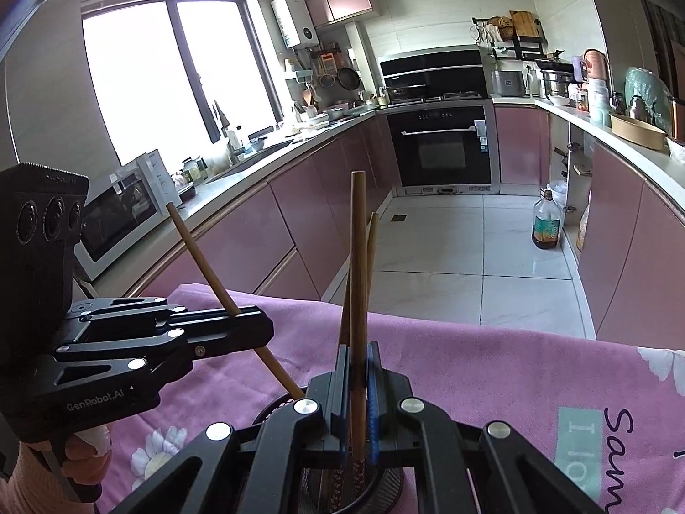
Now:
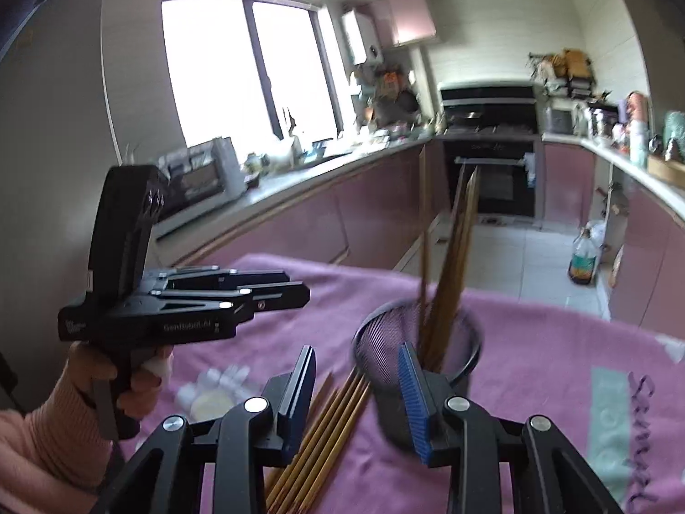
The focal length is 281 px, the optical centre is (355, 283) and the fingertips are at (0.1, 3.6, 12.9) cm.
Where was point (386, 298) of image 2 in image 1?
[313, 333]
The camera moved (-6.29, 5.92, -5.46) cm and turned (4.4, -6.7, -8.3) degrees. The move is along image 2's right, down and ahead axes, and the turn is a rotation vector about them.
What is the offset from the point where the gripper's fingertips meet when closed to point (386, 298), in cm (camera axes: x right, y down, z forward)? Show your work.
In image 1: (313, 333)
Lens distortion: small
With the camera's turn undone = (313, 333) rotated by (-4.4, 6.7, 8.3) degrees = (337, 351)
Parallax in y = 351 - 298 = 53 px
Pixels from centre = 351 - 283 = 68 px
Depth = (focal length * move down - pixels from centre * move ahead) / parallax = (281 * 5.92 - 68 * (-5.46)) / 53 = (1663.52 - (-371.28)) / 53 = 2034.8 / 53 = 38.4 cm
Right of the camera = (x - centre x) * depth / focal length = (386 - 355) * 38.4 / 281 = 4.2 cm
Down from the camera = (y - centre y) * depth / focal length = (298 - 283) * 38.4 / 281 = 2.0 cm
Offset = (right, down, depth) - fingertips = (4.2, 2.0, 38.4) - (0.1, 3.6, 12.9) = (4.1, -1.6, 25.5) cm
Between the fingers? no
